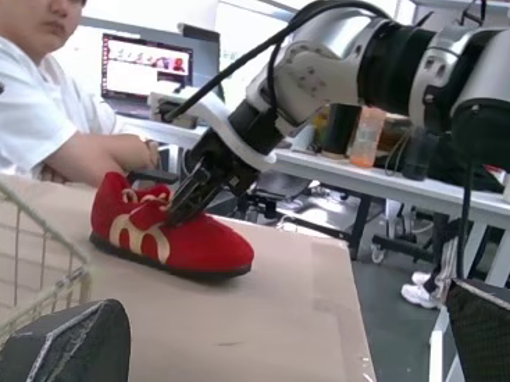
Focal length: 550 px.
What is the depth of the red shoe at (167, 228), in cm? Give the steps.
Physical size ≈ 15.6 cm
Endpoints: (93, 205), (253, 256)
Apparent size = √((253 − 93)² + (256 − 205)²) = 168 px
Depth = focal length × physical size / apparent size = 550 × 15.6 / 168 = 51.1 cm
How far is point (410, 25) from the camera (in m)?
0.369
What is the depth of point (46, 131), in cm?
92.6
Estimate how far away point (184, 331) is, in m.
0.413
